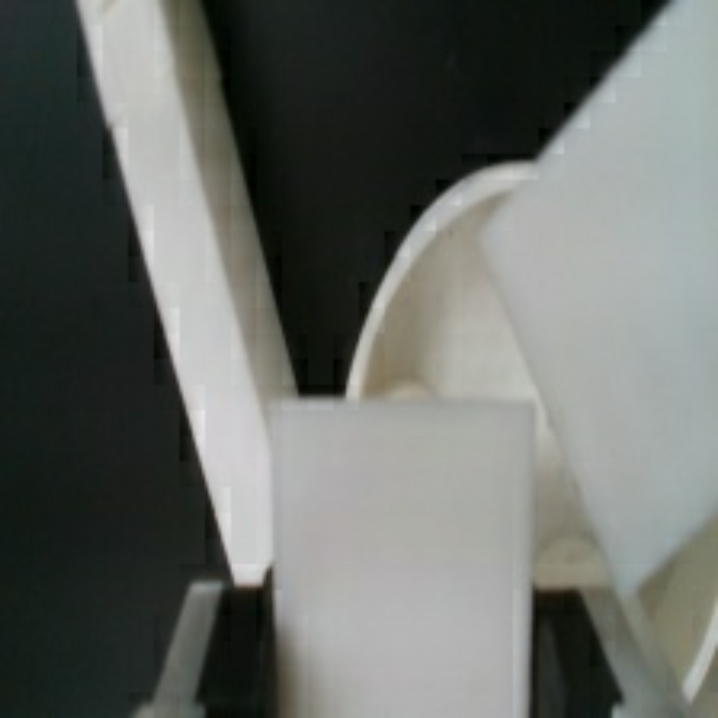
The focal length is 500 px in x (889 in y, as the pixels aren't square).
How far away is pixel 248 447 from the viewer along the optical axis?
142mm

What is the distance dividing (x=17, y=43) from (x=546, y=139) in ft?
0.567

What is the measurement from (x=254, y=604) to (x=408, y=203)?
3.81 inches

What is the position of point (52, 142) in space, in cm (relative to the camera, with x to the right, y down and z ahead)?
(-10.5, -4.0, 17.2)

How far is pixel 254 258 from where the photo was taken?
15.6 centimetres

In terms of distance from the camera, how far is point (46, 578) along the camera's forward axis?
0.632 ft

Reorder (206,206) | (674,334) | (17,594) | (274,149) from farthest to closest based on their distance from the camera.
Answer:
1. (17,594)
2. (274,149)
3. (206,206)
4. (674,334)

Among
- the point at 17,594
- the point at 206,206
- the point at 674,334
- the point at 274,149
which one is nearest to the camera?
the point at 674,334

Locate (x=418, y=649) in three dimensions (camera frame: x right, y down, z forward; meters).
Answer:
(0.008, 0.025, 0.075)

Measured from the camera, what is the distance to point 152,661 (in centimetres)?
19.0

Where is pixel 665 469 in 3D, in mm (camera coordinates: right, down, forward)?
(40, 9, 67)

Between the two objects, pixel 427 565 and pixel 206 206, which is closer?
pixel 427 565

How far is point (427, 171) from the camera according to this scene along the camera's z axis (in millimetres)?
156

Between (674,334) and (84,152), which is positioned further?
(84,152)

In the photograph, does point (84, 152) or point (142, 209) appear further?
point (84, 152)

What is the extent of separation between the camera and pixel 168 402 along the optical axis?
177 millimetres

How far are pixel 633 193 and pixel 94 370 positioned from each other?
6.84 inches

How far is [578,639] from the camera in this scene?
74 mm

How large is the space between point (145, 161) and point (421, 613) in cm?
10.4

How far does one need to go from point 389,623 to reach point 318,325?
0.320 feet

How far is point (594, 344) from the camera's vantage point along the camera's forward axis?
2.64 inches

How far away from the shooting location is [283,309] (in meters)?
0.168

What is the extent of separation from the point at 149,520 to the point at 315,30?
0.113 metres
